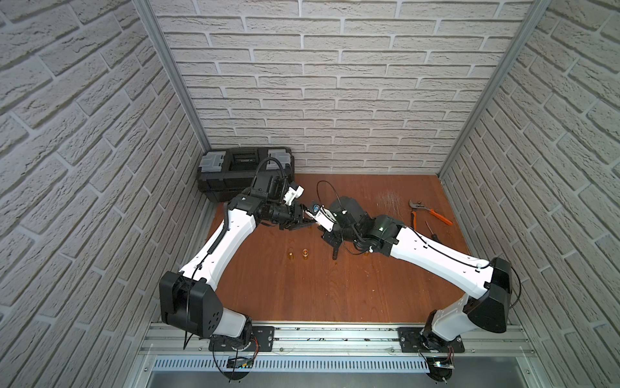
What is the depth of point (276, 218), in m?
0.661
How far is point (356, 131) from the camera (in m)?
1.088
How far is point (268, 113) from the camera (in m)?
1.017
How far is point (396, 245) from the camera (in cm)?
49.0
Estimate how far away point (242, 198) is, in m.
0.576
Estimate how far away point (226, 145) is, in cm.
114.2
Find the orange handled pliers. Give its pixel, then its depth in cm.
(413, 206), 108.9 cm
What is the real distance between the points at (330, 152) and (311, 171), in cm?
16.3
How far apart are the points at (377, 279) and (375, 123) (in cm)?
66.4
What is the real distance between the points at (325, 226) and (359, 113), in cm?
59.3
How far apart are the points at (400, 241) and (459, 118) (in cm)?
82.2
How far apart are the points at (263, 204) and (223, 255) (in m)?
0.163
